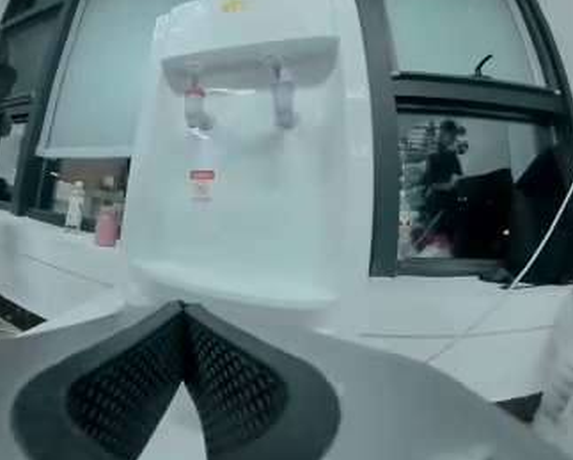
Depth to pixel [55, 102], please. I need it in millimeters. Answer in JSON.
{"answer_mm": 964}

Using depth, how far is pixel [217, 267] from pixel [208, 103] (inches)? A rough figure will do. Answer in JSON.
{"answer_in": 8}

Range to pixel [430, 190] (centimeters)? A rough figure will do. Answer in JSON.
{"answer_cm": 100}

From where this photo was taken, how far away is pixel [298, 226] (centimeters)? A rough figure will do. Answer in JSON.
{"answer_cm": 31}

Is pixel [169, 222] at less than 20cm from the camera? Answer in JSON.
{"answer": false}

